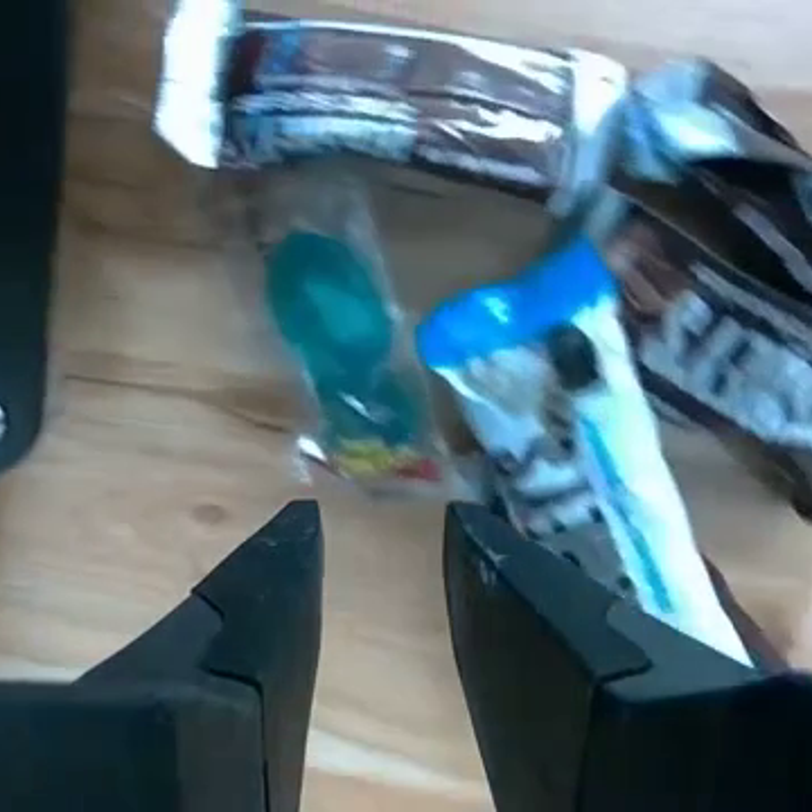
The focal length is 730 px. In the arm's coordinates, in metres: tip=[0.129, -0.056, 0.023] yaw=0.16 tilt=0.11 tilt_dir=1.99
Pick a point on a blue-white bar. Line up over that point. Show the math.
Blue-white bar: at (567, 440)
Spot straight below the gripper: (382, 480)
Error right in the picture ≈ 0.030 m
Error up in the picture ≈ 0.011 m
Picture right, in the arm's axes = (cos(yaw), sin(yaw)) = (cos(0.16), sin(0.16)) = (0.987, 0.159)
Picture up, in the arm's axes = (-sin(yaw), cos(yaw)) = (-0.159, 0.987)
Move = error right × picture right + error up × picture up = 0.030 × (0.987, 0.159) + 0.011 × (-0.159, 0.987) = (0.028, 0.016) m
Target = tip + move = (0.129, -0.056) + (0.028, 0.016) = (0.157, -0.040) m
Distance to move = √(0.028² + 0.016²) = 0.032 m
Lined up before the move (within 0.02 m)? 0.032 ≥ 0.02, so no
